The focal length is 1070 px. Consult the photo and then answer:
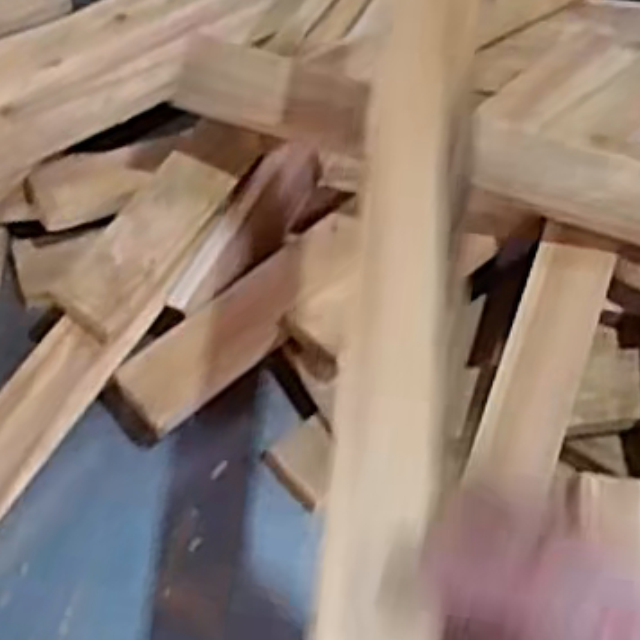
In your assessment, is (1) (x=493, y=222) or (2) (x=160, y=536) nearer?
(2) (x=160, y=536)

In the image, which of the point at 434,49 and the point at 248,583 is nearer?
the point at 434,49

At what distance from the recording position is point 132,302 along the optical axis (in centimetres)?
71.5

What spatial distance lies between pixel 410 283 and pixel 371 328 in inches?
1.10

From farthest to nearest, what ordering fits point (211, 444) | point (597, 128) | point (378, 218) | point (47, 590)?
point (597, 128)
point (211, 444)
point (47, 590)
point (378, 218)

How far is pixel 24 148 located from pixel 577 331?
0.41 m

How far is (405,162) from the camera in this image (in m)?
0.51

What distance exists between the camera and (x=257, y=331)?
737 mm

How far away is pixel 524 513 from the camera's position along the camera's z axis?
64.1 centimetres

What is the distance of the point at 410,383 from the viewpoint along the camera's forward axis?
0.46 meters

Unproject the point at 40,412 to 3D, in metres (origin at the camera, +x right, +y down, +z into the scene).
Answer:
(-0.180, 0.060, 0.679)

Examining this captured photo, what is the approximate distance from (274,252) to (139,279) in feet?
0.36

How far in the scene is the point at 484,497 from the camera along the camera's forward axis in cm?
64.8

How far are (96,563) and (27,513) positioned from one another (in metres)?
0.06

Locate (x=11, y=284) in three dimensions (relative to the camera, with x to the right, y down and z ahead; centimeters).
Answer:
(-23.0, -2.6, 78.4)

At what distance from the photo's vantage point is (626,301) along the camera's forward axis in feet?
2.60

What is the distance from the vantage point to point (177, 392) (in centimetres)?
70.1

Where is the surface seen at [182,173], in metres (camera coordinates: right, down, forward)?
(-0.098, -0.104, 0.755)

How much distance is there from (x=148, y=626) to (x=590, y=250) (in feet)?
1.25

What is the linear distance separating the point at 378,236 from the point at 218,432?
293mm

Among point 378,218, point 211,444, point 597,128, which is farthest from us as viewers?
point 597,128

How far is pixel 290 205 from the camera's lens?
80.7 cm
